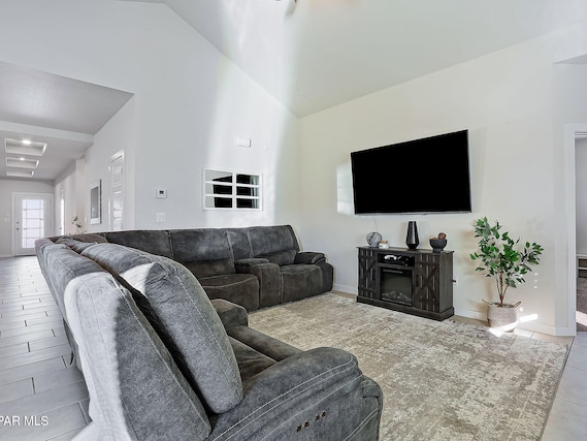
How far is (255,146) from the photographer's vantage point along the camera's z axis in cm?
539

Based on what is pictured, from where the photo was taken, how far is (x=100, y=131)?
5.83 metres

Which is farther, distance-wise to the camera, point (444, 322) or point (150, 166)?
point (150, 166)

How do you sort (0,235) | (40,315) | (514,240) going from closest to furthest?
(514,240) < (40,315) < (0,235)

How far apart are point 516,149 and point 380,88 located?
1.96m

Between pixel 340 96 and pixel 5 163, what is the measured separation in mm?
8427

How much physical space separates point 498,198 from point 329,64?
2682 millimetres

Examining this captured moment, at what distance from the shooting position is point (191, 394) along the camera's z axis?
0.88m

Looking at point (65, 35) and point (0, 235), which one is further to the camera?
point (0, 235)

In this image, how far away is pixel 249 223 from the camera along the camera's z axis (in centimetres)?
529

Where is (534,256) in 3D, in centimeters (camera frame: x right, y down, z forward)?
(234, 35, 306)

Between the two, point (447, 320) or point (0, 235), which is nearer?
point (447, 320)

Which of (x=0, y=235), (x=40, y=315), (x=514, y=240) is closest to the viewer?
(x=514, y=240)

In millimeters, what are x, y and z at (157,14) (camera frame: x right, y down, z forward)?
(-1791, -2710, 4379)

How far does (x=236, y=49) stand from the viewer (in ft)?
15.5

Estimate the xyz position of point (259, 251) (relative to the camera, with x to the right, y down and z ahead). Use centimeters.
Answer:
(-51, 47, 498)

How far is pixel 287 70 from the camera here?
4.77 m

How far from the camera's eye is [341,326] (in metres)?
3.41

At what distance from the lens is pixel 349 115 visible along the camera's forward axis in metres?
5.00

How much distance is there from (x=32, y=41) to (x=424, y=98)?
178 inches

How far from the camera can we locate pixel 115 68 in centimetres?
413

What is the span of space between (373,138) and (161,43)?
3.16 m

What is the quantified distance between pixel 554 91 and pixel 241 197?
4114 mm
